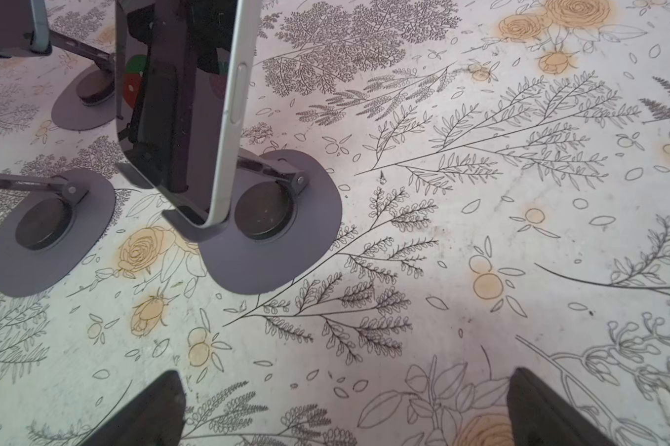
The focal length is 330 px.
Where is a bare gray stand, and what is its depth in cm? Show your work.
Pixel: (251, 264)
Endpoints: (204, 265), (324, 169)
Apparent size = sqrt((324 - 204)^2 + (265 - 169)^2) = 154 px
Physical size ≈ 8.4 cm
Depth = focal length * physical size / apparent size = 330 * 8.4 / 154 = 18.0 cm
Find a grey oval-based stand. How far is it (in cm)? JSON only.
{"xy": [20, 271], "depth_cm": 20.3}
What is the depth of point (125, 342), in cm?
16.9
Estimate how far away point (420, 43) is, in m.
0.24
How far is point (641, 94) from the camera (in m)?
0.19
